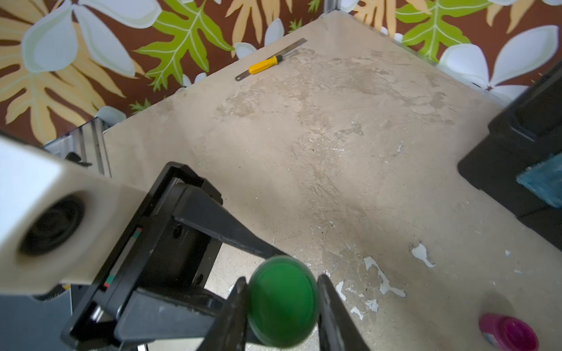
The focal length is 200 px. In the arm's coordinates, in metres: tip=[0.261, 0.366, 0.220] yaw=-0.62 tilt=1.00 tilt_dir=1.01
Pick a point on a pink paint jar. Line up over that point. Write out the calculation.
Pink paint jar: pixel (506, 333)
Spot straight below the gripper: (281, 287)
Error right in the picture ≈ 0.228 m
Error up in the picture ≈ -0.034 m
Picture right, in the arm's axes = (cos(yaw), sin(yaw)) = (cos(-0.62), sin(-0.62)) = (0.814, -0.581)
Picture up, in the arm's axes = (-sin(yaw), cos(yaw)) = (0.581, 0.814)
Move = error right * picture right + error up * picture up = 0.228 * (0.814, -0.581) + (-0.034) * (0.581, 0.814) = (0.166, -0.160) m
New position = tip + move = (0.261, 0.366) + (0.166, -0.160) = (0.427, 0.206) m
Length of the move = sqrt(0.166^2 + (-0.160)^2) = 0.231 m
Lined up before the move (within 0.02 m)? 0.231 >= 0.02, so no
